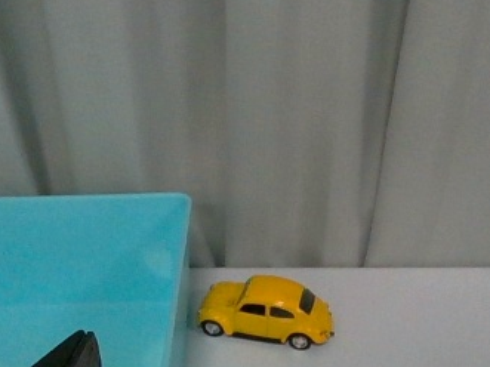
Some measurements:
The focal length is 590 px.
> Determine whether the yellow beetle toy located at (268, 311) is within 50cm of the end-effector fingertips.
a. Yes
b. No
a. Yes
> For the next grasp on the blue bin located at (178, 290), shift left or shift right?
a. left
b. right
a. left
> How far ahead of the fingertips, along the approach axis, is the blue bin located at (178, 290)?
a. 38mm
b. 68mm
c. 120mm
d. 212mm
d. 212mm
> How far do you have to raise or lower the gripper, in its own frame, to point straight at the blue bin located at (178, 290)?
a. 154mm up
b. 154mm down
b. 154mm down
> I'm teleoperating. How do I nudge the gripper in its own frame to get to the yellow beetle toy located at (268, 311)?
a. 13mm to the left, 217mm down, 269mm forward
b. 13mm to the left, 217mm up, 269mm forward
a. 13mm to the left, 217mm down, 269mm forward
